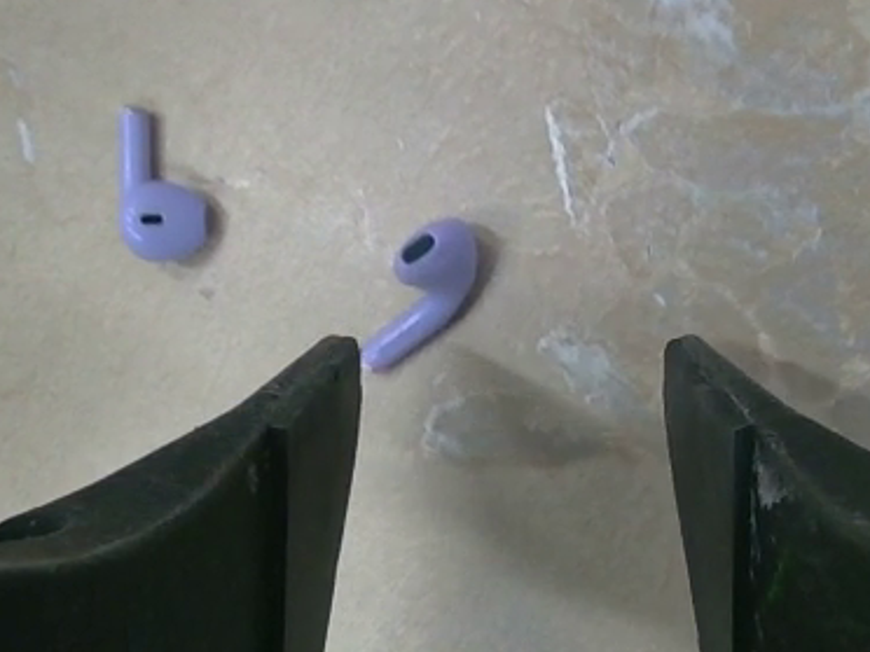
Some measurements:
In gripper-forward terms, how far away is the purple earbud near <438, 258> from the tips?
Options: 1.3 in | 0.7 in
0.7 in
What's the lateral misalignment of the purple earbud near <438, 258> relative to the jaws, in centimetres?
left: 1.3 cm
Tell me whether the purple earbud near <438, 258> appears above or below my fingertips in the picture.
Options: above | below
above
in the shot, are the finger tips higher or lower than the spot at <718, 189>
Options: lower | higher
lower
